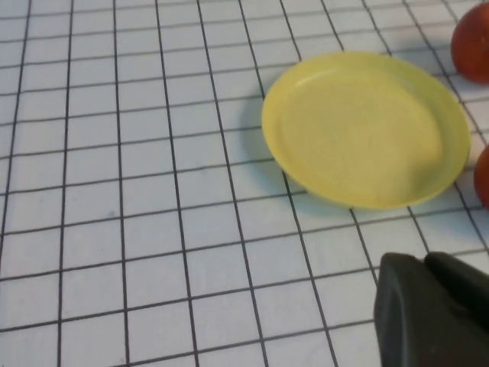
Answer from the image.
### What's the actual width across the yellow plate?
Approximately 0.186 m

### Can you tell how far the yellow plate is from the camera?
Approximately 0.446 m

